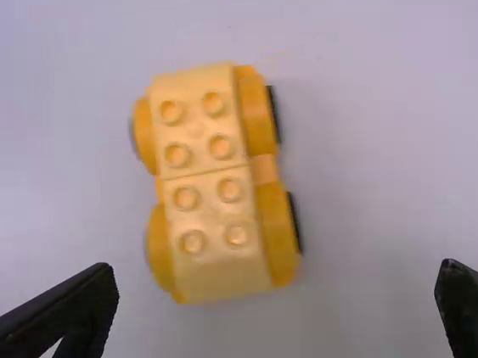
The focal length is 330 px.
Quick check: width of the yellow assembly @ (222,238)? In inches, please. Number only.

2.0

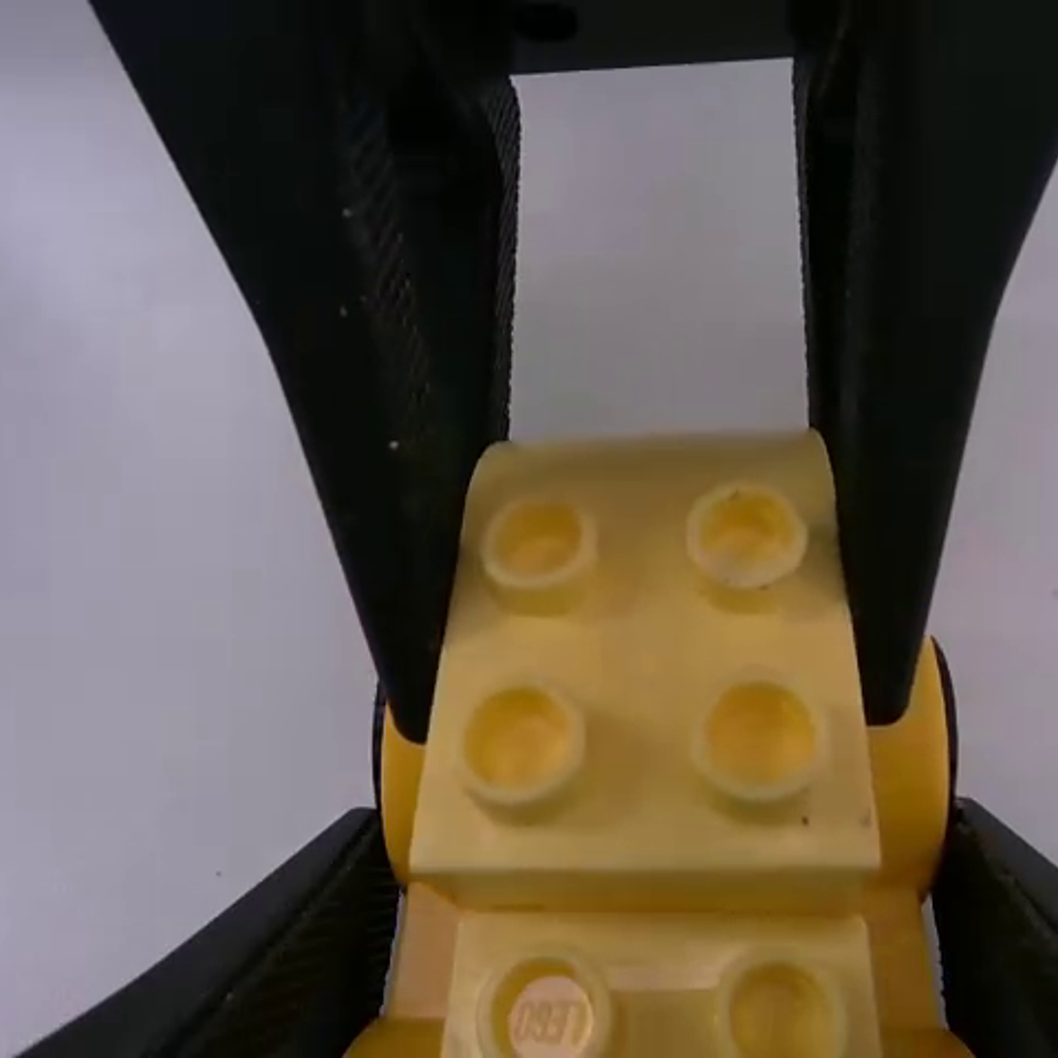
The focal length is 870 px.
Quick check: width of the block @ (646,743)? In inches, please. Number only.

1.3

